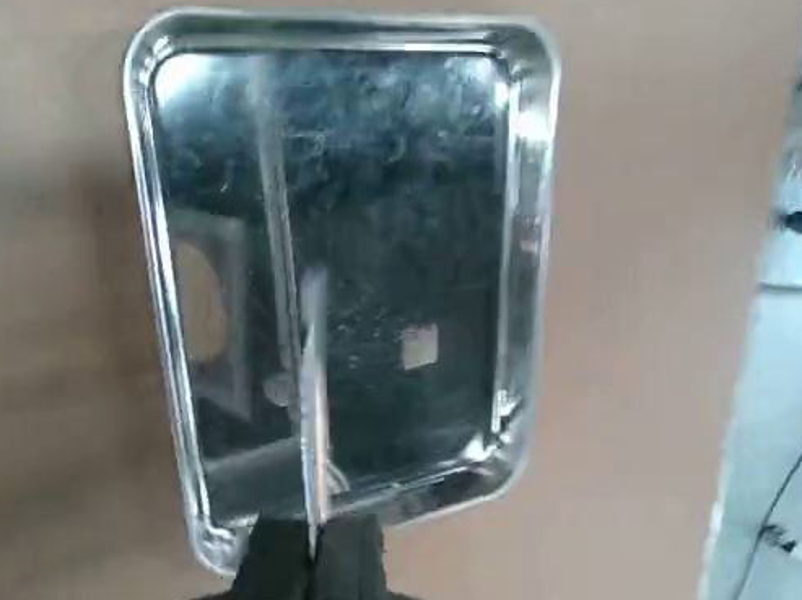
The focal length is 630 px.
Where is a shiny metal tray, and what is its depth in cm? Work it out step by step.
Pixel: (373, 150)
Edges: (330, 489), (342, 15)
Apparent size = √((342 − 330)² + (489 − 15)²) = 474 px
Real size ≈ 23.7 cm
Distance = focal length × real size / apparent size = 630 × 23.7 / 474 = 31.5 cm
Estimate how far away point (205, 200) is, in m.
0.276
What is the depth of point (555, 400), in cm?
40.9
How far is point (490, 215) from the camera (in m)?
0.339
